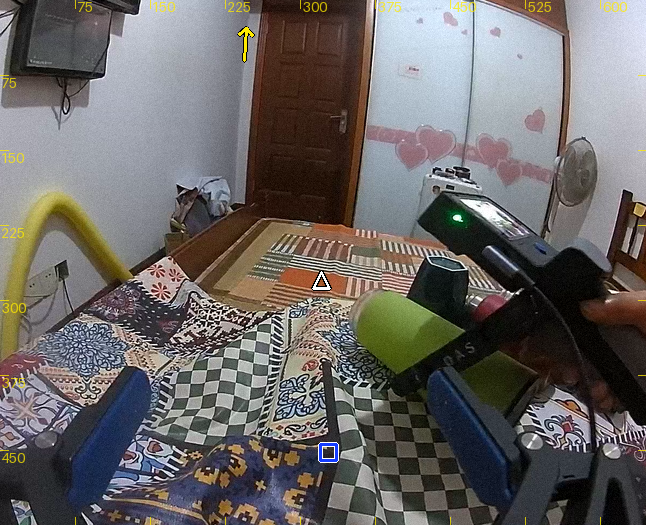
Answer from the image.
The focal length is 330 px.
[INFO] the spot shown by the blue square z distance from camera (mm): 166
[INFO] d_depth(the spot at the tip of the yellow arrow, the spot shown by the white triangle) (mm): 1369
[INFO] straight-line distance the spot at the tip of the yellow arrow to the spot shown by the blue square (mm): 3051
